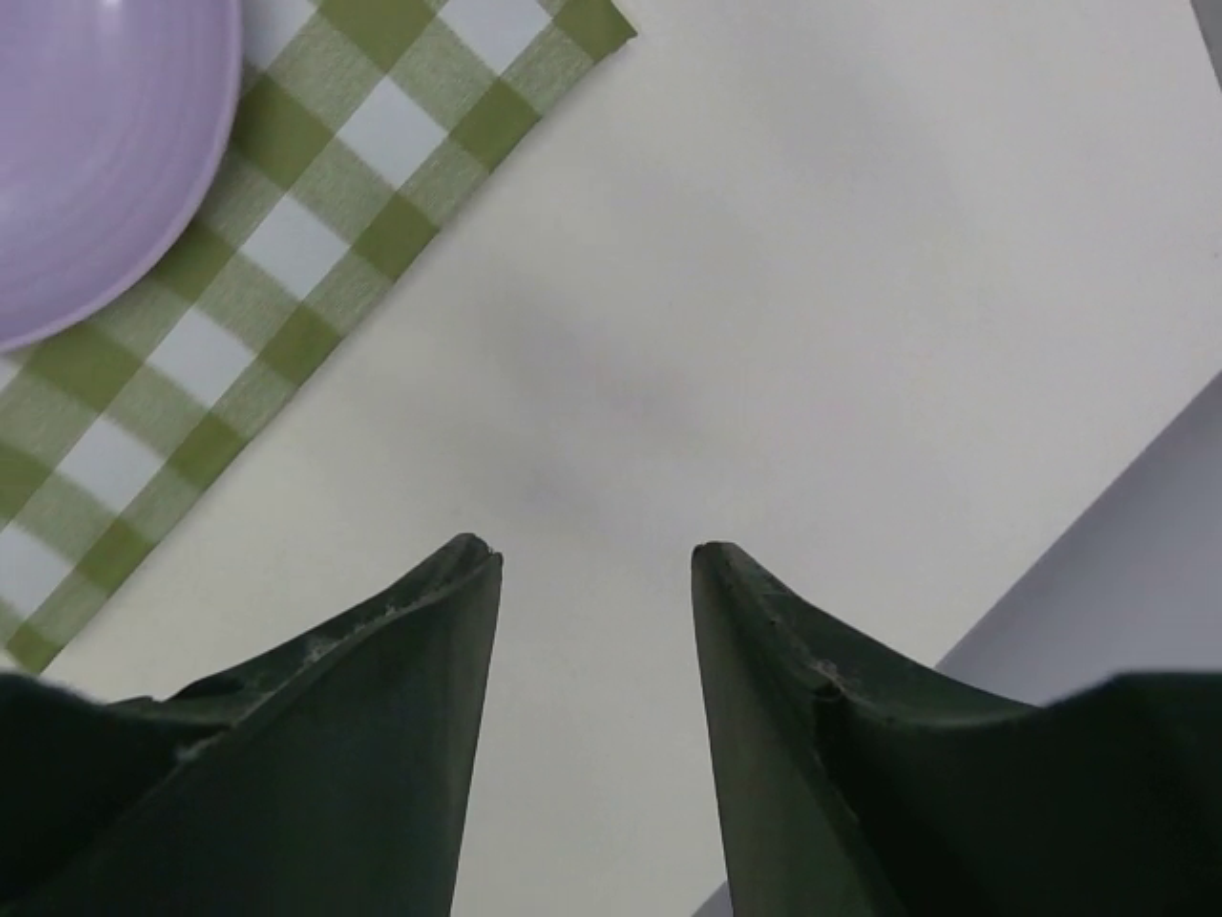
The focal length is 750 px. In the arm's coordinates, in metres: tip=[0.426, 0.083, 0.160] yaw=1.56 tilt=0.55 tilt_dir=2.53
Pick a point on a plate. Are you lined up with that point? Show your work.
Plate: at (117, 86)
Going straight down, the gripper lands at: (467, 348)
Offset right in the image ≈ -0.094 m
Offset up in the image ≈ 0.086 m
Image right, in the arm's axes = (cos(yaw), sin(yaw)) = (cos(1.56), sin(1.56)) = (0.011, 1.000)
Image up, in the arm's axes = (-sin(yaw), cos(yaw)) = (-1.000, 0.011)
Move = offset right × image right + offset up × image up = -0.094 × (0.011, 1.000) + 0.086 × (-1.000, 0.011) = (-0.087, -0.093) m
Goal = tip + move = (0.426, 0.083) + (-0.087, -0.093) = (0.339, -0.010) m
Length of the move = √((-0.087)² + (-0.093)²) = 0.127 m
Lined up (within 0.02 m)? 0.127 ≥ 0.02, so no
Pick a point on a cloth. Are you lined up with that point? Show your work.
Cloth: at (384, 106)
Going straight down, the gripper lands at: (467, 348)
Offset right in the image ≈ -0.022 m
Offset up in the image ≈ 0.082 m
Image right, in the arm's axes = (cos(yaw), sin(yaw)) = (cos(1.56), sin(1.56)) = (0.011, 1.000)
Image up, in the arm's axes = (-sin(yaw), cos(yaw)) = (-1.000, 0.011)
Move = offset right × image right + offset up × image up = -0.022 × (0.011, 1.000) + 0.082 × (-1.000, 0.011) = (-0.082, -0.021) m
Goal = tip + move = (0.426, 0.083) + (-0.082, -0.021) = (0.344, 0.062) m
Length of the move = √((-0.082)² + (-0.021)²) = 0.085 m
Lined up (within 0.02 m)? 0.085 ≥ 0.02, so no
